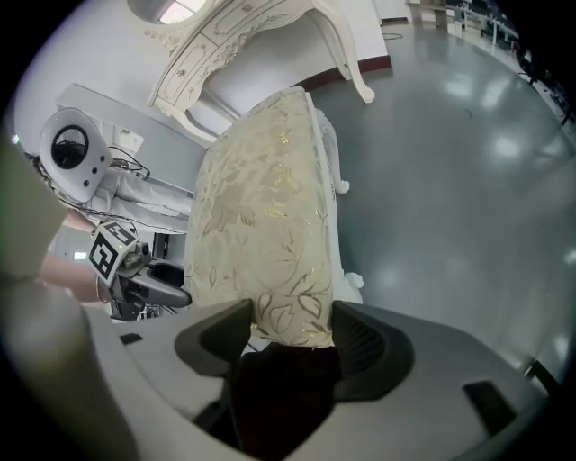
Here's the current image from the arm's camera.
farther from viewpoint point (211, 118) vs point (349, 197) = point (211, 118)
farther from viewpoint point (341, 140) vs point (373, 253) = point (341, 140)
farther from viewpoint point (174, 162) vs point (400, 176) = point (174, 162)
measured depth of point (414, 209) (centimetres) = 35
point (211, 118)–point (400, 176) distance (centimetres) = 149
